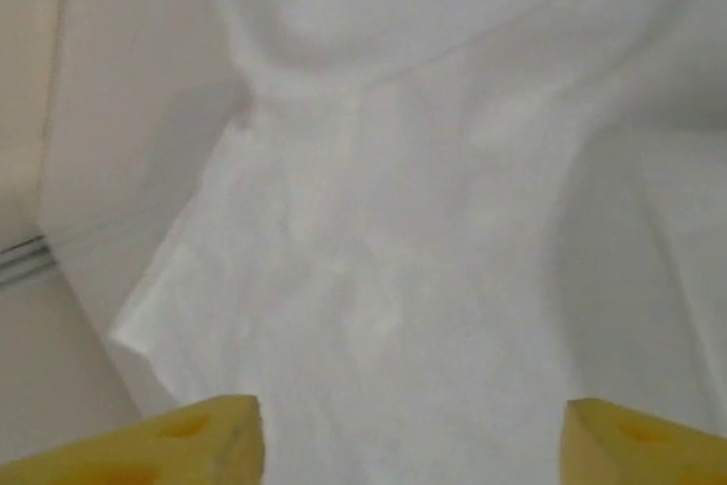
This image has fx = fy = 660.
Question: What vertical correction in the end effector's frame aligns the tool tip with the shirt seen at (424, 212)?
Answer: Down by 0.040 m.

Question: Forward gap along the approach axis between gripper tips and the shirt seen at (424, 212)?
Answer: About 0.138 m.

